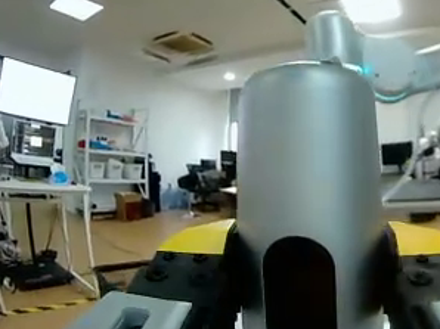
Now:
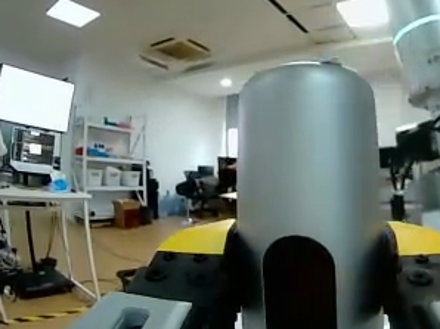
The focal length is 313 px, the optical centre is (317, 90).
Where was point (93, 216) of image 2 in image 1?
[95, 208]
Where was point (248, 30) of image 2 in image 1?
[252, 24]
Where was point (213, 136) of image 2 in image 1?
[215, 129]
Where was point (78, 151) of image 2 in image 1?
[81, 143]
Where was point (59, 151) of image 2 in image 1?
[62, 143]
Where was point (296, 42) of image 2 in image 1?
[300, 36]
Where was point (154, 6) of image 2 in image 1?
[157, 0]
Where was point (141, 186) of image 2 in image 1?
[143, 179]
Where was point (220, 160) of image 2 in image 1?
[223, 153]
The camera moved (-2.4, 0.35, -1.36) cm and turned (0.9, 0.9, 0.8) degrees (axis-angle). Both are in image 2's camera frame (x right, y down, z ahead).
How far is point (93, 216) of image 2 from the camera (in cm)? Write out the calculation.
Same point in image 1: (95, 208)
Lens distortion: too large to triangulate
Depth ≈ 324.8 cm
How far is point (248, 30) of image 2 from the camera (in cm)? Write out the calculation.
Same point in image 1: (252, 24)
Lens distortion: small
Without the rotation = (252, 24) rotated by (-0.9, -0.9, -0.8) degrees = (246, 30)
Disparity in x = 246 - 248 = -2 px, too small to triangulate
Depth ≈ 382.7 cm
